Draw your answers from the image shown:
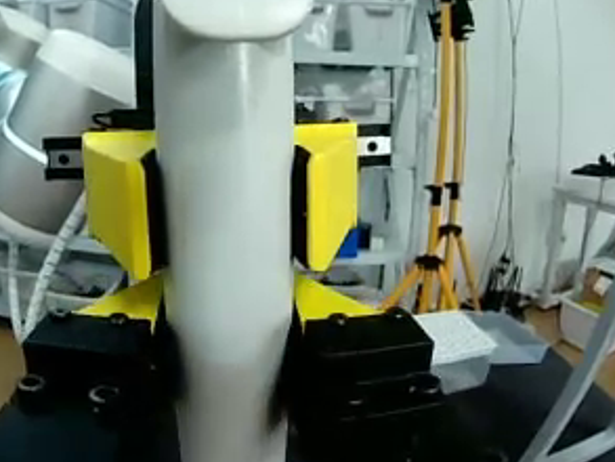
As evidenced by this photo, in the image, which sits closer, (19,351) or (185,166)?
(185,166)

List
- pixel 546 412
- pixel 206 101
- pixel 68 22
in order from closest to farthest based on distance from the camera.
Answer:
pixel 206 101 < pixel 546 412 < pixel 68 22

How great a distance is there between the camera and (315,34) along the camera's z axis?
171.1cm

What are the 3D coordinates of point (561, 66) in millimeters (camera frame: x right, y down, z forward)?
(1716, -932, 2428)

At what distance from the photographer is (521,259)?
2.67 metres

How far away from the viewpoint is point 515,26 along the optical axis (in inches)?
91.20

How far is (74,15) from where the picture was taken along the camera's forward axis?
1.51 metres

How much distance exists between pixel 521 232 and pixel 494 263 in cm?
27.0

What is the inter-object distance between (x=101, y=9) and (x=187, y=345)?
194.8 centimetres

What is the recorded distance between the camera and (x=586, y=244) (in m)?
2.41

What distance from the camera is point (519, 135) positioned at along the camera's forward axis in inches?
97.47

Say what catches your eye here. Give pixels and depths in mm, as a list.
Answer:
- pipette (227, 255): 74 mm

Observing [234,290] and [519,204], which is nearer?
[234,290]

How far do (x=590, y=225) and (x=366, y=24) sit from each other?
189.5 centimetres

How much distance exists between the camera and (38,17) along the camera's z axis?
1.50m

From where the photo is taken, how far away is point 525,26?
233.3 cm

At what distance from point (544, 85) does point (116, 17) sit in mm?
2525

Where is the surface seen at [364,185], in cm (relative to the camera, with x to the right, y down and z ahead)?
(30.4, -23.4, 236.4)
